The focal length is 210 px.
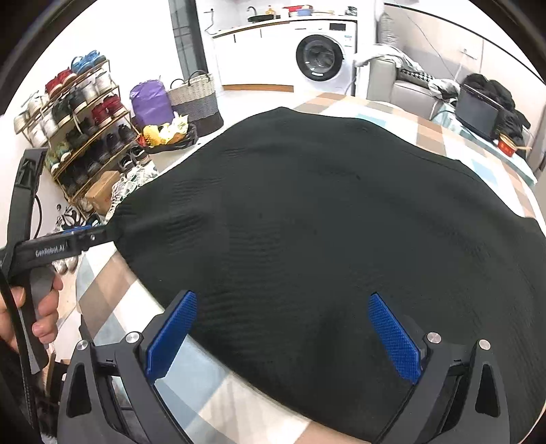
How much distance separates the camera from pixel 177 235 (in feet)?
0.596

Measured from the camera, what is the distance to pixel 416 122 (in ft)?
1.204

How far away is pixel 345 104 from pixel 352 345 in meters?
0.510

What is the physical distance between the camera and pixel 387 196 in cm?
19.1

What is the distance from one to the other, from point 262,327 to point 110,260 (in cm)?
19.6

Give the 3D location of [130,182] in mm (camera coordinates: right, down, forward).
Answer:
(-933, -327, 1022)

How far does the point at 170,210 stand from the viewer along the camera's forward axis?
200 millimetres

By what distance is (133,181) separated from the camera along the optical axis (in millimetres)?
1044

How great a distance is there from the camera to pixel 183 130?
2.750ft

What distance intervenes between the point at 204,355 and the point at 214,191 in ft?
0.518

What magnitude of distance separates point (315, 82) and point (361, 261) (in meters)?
2.396

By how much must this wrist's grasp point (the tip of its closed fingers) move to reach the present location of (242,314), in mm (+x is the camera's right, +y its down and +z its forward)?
(-28, 19, 8)

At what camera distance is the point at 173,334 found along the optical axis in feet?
0.262

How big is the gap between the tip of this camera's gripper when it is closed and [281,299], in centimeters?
1.6

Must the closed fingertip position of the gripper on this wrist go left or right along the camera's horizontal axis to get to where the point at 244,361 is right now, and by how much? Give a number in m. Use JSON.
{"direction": "left", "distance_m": 0.025}

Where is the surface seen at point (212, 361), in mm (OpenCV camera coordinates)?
(-49, 89, 122)

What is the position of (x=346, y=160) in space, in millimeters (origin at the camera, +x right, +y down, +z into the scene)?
(78, -90, 233)

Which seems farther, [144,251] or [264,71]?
[264,71]

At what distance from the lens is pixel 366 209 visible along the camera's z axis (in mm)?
184

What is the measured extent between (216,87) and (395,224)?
11.410ft

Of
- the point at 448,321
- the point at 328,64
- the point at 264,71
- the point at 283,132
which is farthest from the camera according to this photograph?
the point at 264,71

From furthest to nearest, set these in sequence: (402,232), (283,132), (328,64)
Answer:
1. (328,64)
2. (283,132)
3. (402,232)

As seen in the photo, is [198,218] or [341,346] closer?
[341,346]

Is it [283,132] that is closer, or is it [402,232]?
[402,232]

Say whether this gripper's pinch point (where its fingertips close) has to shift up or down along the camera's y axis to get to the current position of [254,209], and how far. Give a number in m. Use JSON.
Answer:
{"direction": "up", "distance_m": 0.060}

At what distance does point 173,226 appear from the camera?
187 mm

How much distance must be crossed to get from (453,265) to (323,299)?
12.5 cm
